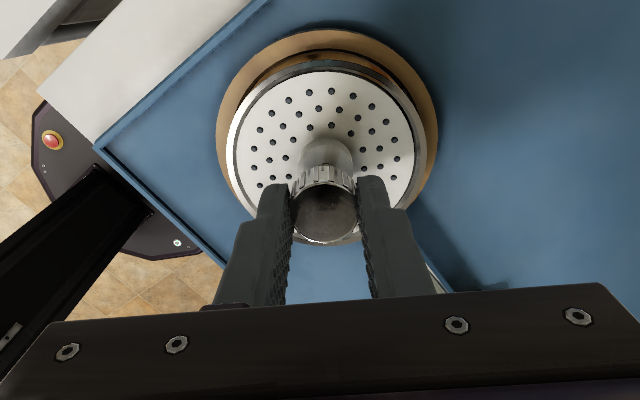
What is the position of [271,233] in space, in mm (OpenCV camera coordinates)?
(-16, 11, 126)

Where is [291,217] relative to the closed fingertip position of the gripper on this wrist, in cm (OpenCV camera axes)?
(-1.3, 0.7, -1.0)

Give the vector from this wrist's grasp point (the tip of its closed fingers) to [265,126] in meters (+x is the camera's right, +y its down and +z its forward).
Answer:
(-0.028, -0.035, 0.023)

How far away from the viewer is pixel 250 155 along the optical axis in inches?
7.62

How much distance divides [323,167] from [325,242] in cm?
3.1

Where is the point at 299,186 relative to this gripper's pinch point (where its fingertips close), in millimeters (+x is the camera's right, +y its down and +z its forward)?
(-10, -5, -13)

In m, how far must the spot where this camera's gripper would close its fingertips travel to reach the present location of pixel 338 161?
0.028

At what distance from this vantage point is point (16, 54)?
218mm

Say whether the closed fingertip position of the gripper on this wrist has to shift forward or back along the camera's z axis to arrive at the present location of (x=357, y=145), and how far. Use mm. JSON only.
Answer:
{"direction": "forward", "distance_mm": 27}

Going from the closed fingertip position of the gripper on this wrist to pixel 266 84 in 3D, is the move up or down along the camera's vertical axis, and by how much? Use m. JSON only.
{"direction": "up", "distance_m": 0.053}

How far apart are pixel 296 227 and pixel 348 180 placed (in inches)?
1.12

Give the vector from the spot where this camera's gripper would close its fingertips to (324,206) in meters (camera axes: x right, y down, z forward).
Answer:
(0.000, 0.002, -0.012)

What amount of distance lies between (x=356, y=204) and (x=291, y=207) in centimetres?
2.5

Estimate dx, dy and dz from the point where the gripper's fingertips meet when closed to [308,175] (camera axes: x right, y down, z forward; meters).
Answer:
(-0.006, -0.010, -0.007)

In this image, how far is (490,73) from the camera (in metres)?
0.204

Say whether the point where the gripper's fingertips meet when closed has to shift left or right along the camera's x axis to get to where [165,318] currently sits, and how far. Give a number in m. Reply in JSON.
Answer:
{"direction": "left", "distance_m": 0.033}

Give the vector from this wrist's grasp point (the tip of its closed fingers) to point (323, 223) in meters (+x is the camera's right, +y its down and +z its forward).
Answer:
(0.000, 0.009, -0.008)

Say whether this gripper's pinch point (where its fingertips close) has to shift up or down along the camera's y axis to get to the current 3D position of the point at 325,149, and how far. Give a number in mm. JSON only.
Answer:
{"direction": "up", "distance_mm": 24}

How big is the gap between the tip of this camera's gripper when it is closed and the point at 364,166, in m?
0.042

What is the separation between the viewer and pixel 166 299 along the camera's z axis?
4.836ft
